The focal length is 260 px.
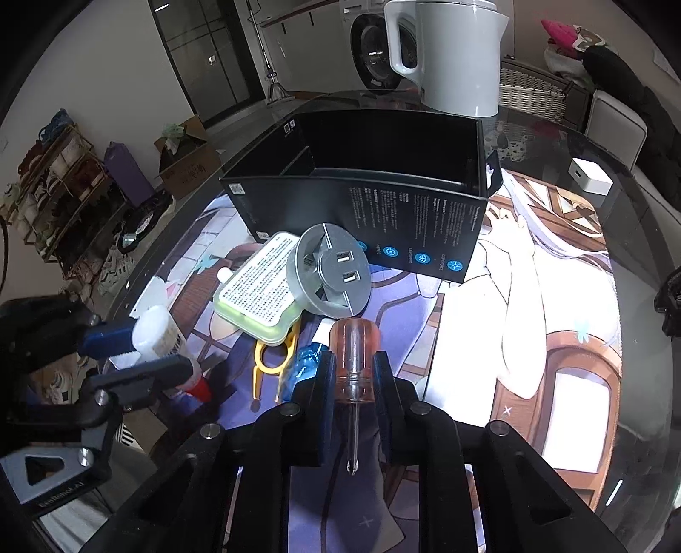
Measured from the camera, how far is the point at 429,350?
5.92 inches

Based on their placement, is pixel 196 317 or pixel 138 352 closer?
pixel 138 352

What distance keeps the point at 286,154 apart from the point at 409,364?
212mm

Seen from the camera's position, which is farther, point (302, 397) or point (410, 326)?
point (410, 326)

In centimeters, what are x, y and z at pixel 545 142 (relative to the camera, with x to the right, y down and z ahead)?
(30.1, -23.7, 27.0)

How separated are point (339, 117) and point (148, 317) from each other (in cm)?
22.5

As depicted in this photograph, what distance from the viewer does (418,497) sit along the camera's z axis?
0.107 meters

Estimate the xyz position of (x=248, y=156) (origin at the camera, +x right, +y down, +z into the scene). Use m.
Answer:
(-0.083, -0.110, 0.175)

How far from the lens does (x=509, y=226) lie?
0.622 ft

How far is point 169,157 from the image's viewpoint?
99.3cm

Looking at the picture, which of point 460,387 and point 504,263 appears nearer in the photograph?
point 460,387

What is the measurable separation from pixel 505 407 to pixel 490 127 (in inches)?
15.13

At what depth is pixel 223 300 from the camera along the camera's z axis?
0.475ft

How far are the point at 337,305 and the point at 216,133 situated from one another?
249.1 centimetres

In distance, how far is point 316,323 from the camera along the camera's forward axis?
17.1 centimetres

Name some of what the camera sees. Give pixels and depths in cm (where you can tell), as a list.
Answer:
- printed label (259, 289): 15.1 cm
- small white charger cube (589, 179)
- small screwdriver (354, 362)
- round glass table (639, 238)
- shoe rack (55, 187)
- small blue bottle (307, 357): 14.6 cm

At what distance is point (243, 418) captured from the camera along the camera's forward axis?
0.144 metres

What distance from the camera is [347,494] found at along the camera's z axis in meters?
0.113
